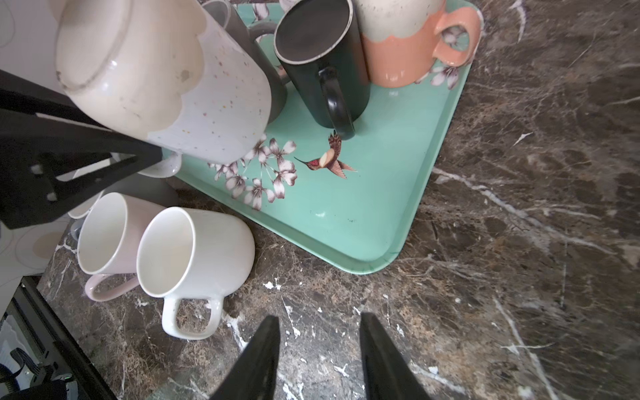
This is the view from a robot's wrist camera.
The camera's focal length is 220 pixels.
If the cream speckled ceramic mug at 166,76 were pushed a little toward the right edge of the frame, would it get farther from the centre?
no
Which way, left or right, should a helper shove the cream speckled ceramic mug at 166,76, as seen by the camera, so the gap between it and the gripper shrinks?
right
